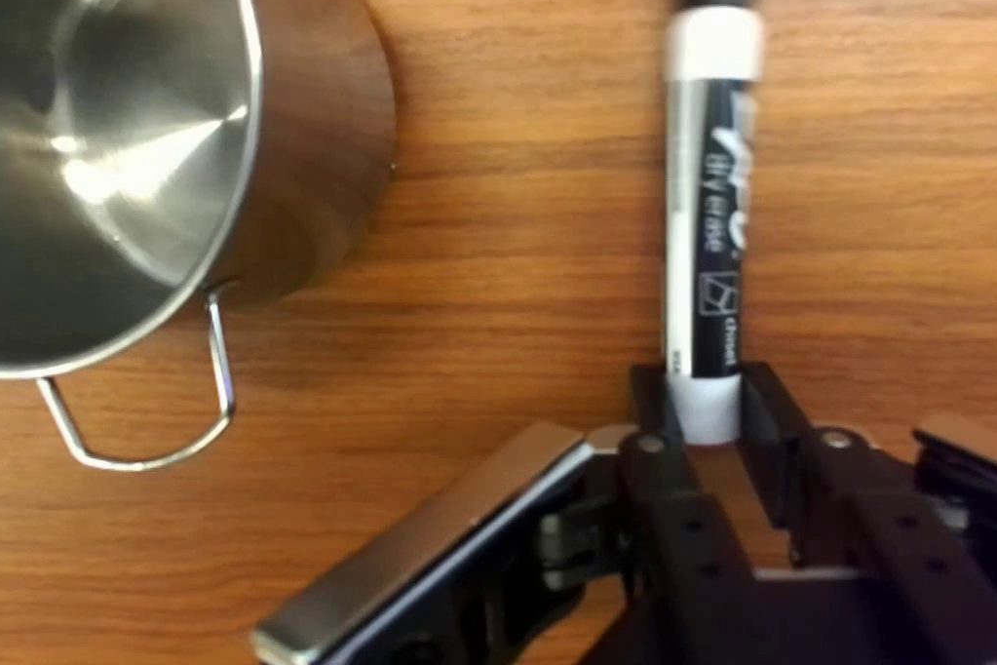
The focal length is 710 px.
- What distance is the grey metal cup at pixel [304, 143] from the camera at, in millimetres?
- Close to 124 millimetres.
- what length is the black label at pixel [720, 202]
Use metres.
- 0.063 metres.
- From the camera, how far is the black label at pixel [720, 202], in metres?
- Around 0.152 metres.
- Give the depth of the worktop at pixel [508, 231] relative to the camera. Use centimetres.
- Estimated at 17.5 centimetres.
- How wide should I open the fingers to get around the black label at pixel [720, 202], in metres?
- It measures about 0.011 metres.
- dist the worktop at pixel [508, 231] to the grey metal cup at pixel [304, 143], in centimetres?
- About 6.0 centimetres apart.
